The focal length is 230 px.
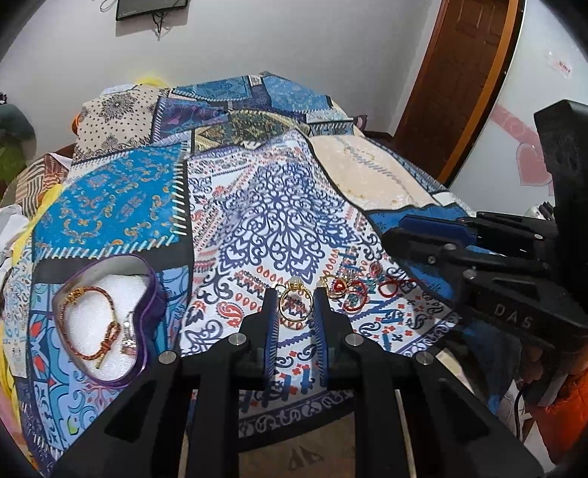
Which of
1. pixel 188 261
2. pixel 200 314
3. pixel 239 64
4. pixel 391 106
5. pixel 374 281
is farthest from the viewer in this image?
pixel 391 106

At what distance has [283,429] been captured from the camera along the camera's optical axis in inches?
3.08

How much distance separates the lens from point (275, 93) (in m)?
0.619

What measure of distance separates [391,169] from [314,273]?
0.241 meters

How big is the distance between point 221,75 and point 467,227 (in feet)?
4.895

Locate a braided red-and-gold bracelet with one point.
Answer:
[90,326]

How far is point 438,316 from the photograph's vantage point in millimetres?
123

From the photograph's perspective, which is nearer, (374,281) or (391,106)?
(374,281)

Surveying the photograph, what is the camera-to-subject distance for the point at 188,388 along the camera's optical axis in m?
0.062

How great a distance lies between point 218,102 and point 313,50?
1.108 metres

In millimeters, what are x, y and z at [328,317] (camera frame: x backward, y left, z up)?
(-95, -15, -34)

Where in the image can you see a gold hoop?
(295,304)

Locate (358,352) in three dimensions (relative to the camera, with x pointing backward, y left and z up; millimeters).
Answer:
(-72, -22, -40)

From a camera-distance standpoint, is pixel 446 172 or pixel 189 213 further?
pixel 446 172

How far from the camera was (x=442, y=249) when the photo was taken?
0.106 metres

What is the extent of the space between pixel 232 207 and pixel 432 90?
2.095m

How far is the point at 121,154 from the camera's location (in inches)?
14.64

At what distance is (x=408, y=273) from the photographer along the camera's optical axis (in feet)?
0.538

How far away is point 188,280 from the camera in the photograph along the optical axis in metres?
0.173

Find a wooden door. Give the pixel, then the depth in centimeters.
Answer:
(458, 78), 110.9 centimeters
